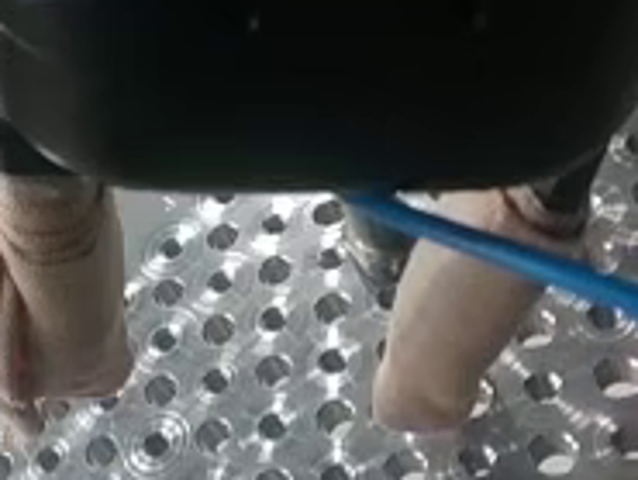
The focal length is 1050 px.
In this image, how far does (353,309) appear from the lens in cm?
23.8

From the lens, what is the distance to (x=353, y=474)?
0.701ft

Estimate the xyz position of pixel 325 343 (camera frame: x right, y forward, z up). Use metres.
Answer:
(0.002, 0.235, -0.023)

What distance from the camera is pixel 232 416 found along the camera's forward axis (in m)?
0.231

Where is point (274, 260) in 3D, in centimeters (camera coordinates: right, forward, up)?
(-1.1, 25.4, -0.5)

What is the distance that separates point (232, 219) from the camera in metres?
0.267

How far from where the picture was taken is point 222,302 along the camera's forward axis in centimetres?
25.2

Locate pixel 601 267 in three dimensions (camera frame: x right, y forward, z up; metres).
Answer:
(0.058, 0.225, -0.006)

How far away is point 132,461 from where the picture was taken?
232 mm

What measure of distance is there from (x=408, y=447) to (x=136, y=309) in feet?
0.270

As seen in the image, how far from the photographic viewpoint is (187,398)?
0.238 metres

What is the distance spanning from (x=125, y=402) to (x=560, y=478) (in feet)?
0.328

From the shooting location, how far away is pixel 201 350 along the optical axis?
0.245 meters

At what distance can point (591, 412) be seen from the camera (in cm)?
20.7
